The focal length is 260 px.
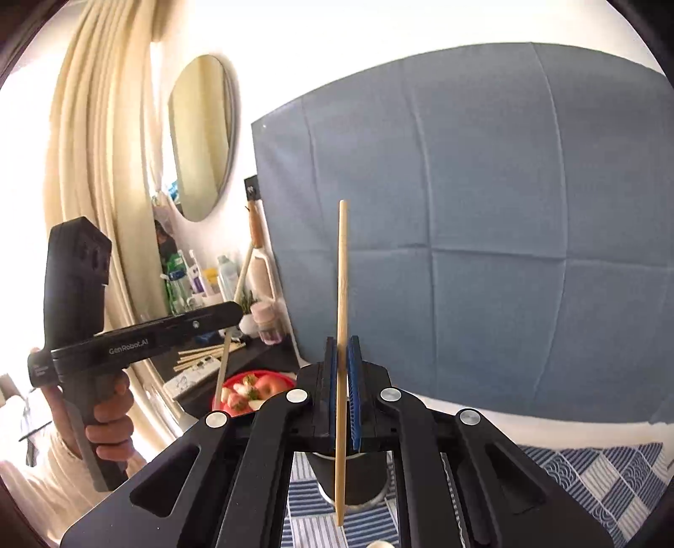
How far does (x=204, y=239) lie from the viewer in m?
0.819

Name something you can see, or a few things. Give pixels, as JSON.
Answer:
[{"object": "patterned cloth", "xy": [598, 476]}, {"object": "round mirror", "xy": [202, 135]}]

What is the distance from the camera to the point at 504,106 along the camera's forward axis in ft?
0.743

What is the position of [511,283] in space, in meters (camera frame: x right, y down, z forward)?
(0.246, 0.004, 0.305)

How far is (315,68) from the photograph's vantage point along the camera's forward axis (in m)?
0.361

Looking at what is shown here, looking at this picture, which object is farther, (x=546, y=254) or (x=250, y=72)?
(x=250, y=72)

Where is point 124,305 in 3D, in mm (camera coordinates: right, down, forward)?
(-800, 95, 734)

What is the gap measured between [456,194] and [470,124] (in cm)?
10.5

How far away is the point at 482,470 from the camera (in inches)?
1.77

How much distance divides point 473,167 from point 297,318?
1.673ft

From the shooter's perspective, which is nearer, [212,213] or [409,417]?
[409,417]

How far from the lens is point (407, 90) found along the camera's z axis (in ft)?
0.971

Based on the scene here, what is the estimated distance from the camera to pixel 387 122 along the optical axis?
0.336m

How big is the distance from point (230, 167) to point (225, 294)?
1.194 ft

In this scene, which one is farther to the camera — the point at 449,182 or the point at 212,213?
the point at 212,213

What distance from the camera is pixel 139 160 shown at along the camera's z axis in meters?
0.769

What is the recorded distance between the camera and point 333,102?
1.226 ft

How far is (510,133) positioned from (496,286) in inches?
8.48
